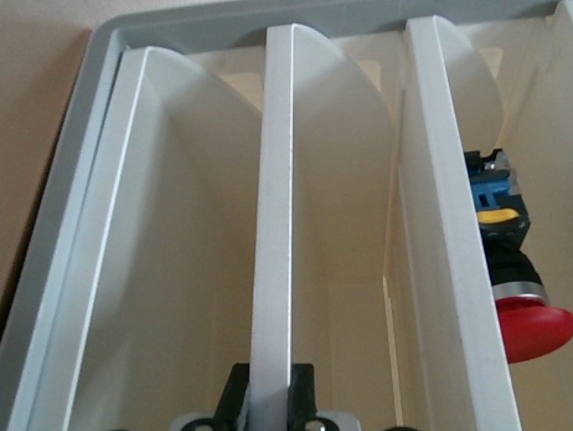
**Question:** I need to know: is the red button near (528, 323) over 20 centimetres from the camera? Answer yes or no.
**Answer:** No.

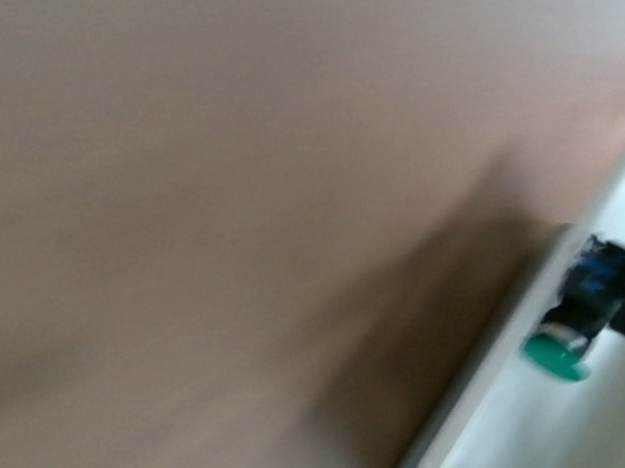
**Question:** I need to know: is the drawer near (571, 457) over 60 centimetres from the camera? Answer yes or no.
**Answer:** No.

